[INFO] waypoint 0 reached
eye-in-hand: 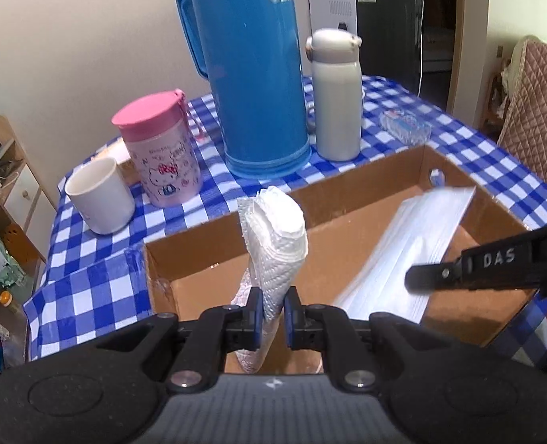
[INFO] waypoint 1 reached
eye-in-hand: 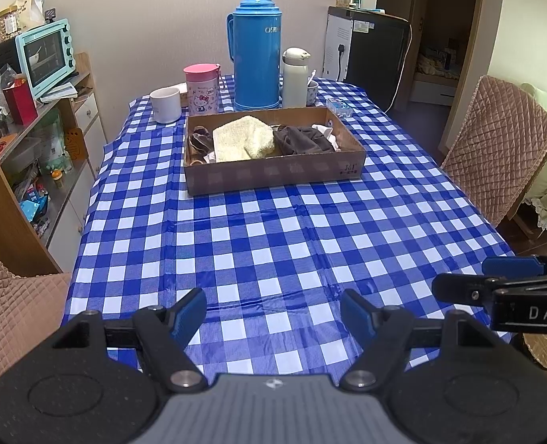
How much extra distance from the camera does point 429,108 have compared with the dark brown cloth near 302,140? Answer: Point 429,108 is more remote from the camera than the dark brown cloth near 302,140 by 242.5cm.
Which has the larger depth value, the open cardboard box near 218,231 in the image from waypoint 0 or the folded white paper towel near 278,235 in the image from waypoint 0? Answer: Of the open cardboard box near 218,231 in the image from waypoint 0 and the folded white paper towel near 278,235 in the image from waypoint 0, the one with the larger depth is the open cardboard box.
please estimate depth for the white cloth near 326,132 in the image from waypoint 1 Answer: From the lens, the white cloth near 326,132 in the image from waypoint 1 is about 58.6cm away.
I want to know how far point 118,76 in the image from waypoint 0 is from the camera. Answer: Point 118,76 in the image from waypoint 0 lies at roughly 83.6cm from the camera.
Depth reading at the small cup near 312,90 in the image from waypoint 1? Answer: Measured from the camera, the small cup near 312,90 in the image from waypoint 1 is 78.9cm away.
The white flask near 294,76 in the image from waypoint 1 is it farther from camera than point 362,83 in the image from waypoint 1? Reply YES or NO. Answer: NO.
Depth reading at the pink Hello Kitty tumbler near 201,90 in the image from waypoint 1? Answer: Looking through the camera, the pink Hello Kitty tumbler near 201,90 in the image from waypoint 1 is about 70.3cm away.
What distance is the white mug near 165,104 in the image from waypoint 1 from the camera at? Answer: The white mug near 165,104 in the image from waypoint 1 lies at roughly 69.2cm from the camera.
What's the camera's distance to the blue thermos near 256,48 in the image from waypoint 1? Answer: The scene depth at the blue thermos near 256,48 in the image from waypoint 1 is 64.6cm.
